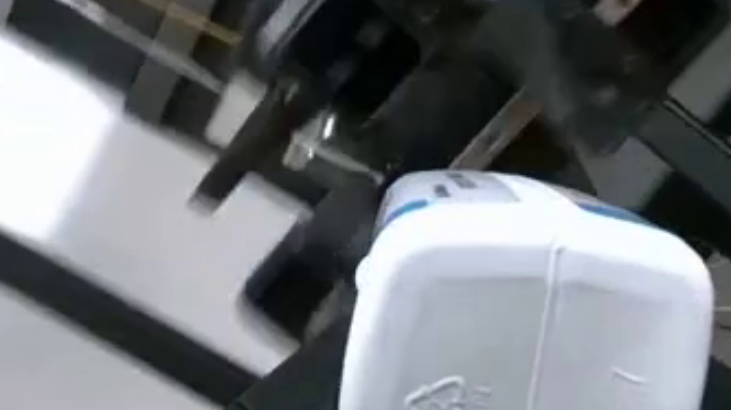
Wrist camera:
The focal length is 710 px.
Tell me if point (512,244) is nearer to the camera than 0.1 ft. Yes or no? no
What depth would a depth sensor at the camera report for point (692,150)? (in feet) Tell me briefly. About 1.8 ft from the camera.
Answer this for the image: point (409,169) closer to the camera than point (25,176)? Yes or no? yes
Depth reading at point (220,240)? (in feet) Answer in a sentence. I'd estimate 11.9 ft.
Depth estimate for point (31,161), please. (in feet) Tell me briefly. Roughly 11.7 ft from the viewpoint.
